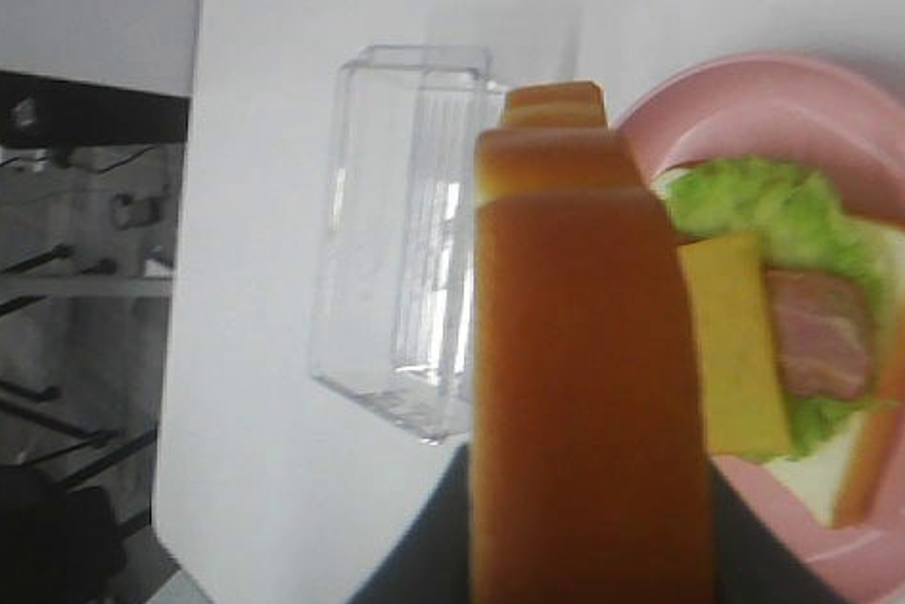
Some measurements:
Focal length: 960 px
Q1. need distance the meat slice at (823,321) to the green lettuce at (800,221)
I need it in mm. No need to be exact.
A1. 36mm

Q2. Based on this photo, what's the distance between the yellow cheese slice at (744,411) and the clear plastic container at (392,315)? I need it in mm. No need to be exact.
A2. 284mm

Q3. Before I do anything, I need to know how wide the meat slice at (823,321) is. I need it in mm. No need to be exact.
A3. 33mm

